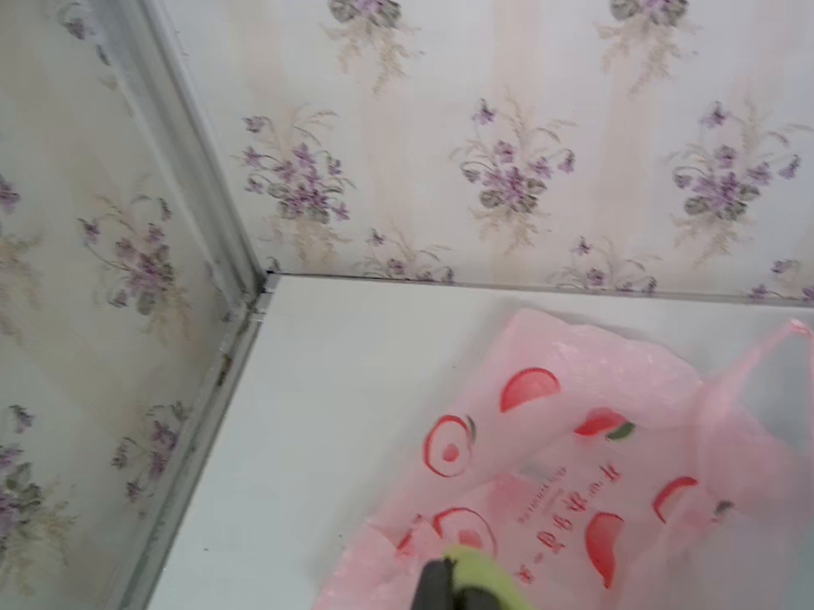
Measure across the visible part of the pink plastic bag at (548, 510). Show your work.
Real span ≈ 32.4 cm
Endpoints: (394, 488), (798, 548)
Span in pixels = √((798 − 394)² + (548 − 488)²) = 408 px
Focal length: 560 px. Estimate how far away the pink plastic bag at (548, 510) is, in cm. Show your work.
Depth = focal length × real span ÷ span in pixels = 560 × 32.4 ÷ 408 = 44.5 cm
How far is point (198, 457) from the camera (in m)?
0.53
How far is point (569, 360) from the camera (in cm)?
53.1
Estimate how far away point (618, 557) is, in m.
0.44
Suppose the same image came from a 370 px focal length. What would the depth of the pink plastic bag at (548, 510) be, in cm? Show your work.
Depth = focal length × real span ÷ span in pixels = 370 × 32.4 ÷ 408 = 29.4 cm
